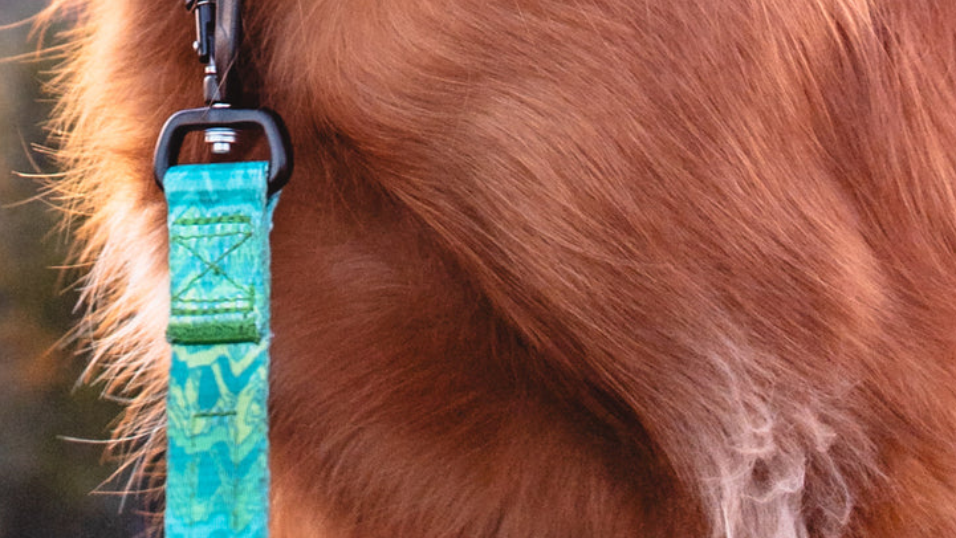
(1) How far off is the black carabiner clip @ 227,138 from whoever took this picture?
Options: 2975 millimetres | 1036 millimetres | 1756 millimetres | 611 millimetres
Solution: 611 millimetres
(2) I need to know: is the point at 668,431 over 280 millimetres from the camera?
Options: No | Yes
Solution: Yes
(3) Tell me the distance from the camera to the point at 788,533.
Options: 610 millimetres | 300 millimetres | 148 millimetres
Solution: 610 millimetres
(4) Estimate the camera's range to the point at 593,514.
Options: 1283 millimetres | 639 millimetres
Solution: 639 millimetres
(5) From this vantage point, how far off is the point at 735,170?
Options: 610 millimetres | 330 millimetres
Solution: 610 millimetres
